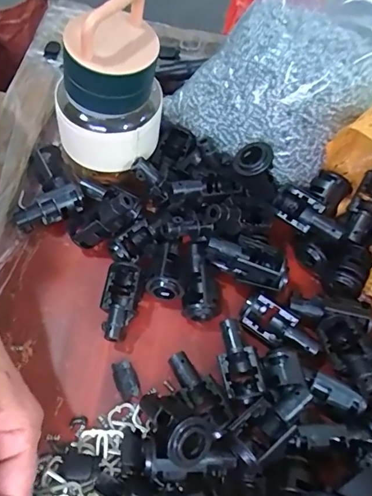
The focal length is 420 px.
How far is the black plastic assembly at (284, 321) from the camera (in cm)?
28.1
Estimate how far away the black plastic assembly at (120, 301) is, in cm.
29.0
